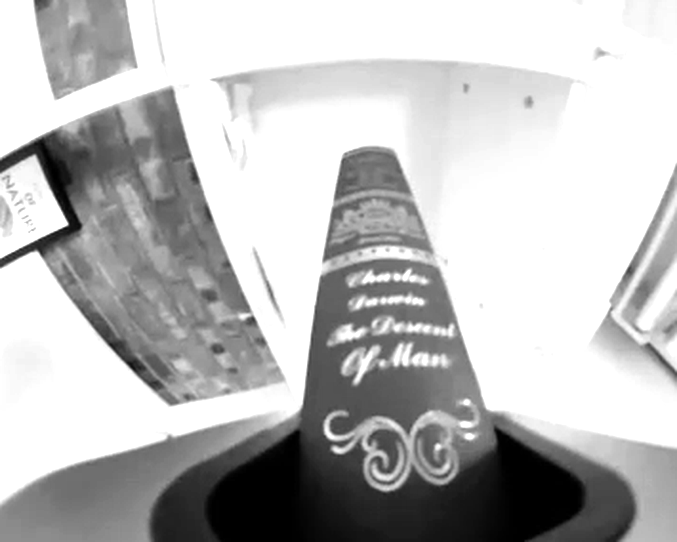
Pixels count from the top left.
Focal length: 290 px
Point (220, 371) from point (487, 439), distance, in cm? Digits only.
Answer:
83.9
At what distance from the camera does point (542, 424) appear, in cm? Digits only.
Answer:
6.9
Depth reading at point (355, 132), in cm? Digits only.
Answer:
41.8
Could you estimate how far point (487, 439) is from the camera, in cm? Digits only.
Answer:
7.3
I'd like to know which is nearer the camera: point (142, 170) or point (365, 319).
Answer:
point (365, 319)
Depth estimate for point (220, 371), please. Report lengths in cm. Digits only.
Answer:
78.3
